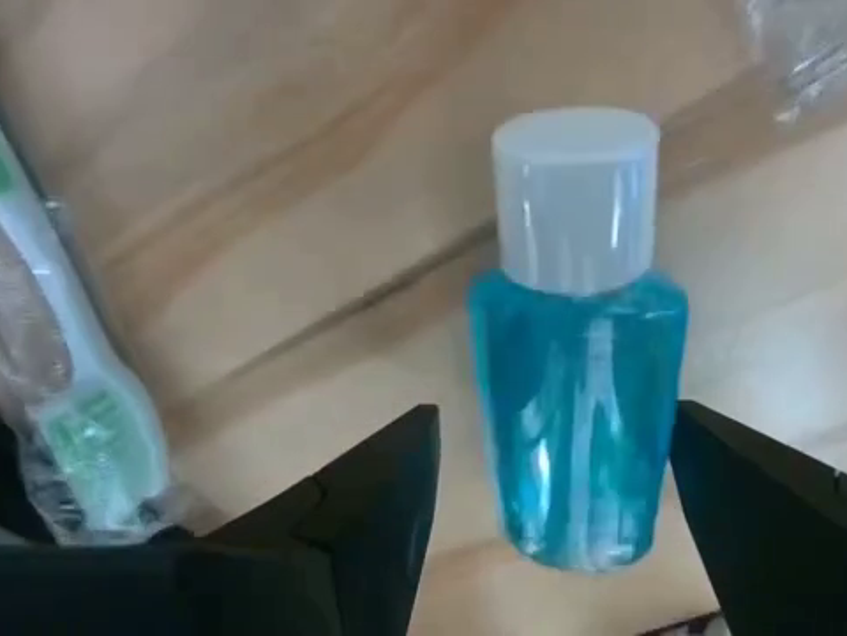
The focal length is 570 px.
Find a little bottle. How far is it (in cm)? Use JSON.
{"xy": [579, 345], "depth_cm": 8.6}
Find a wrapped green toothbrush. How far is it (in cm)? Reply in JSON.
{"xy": [64, 398], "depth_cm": 10.8}
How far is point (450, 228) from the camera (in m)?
0.10
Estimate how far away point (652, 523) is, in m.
0.11
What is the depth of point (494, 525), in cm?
14.6
